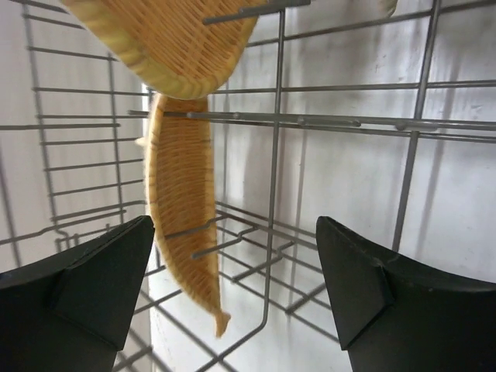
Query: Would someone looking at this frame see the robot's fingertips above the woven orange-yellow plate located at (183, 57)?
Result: No.
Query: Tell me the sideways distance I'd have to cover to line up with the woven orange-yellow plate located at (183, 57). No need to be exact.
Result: 0.03 m left.
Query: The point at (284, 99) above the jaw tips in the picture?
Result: Yes.
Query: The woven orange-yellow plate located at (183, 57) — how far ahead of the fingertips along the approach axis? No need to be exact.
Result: 0.09 m.
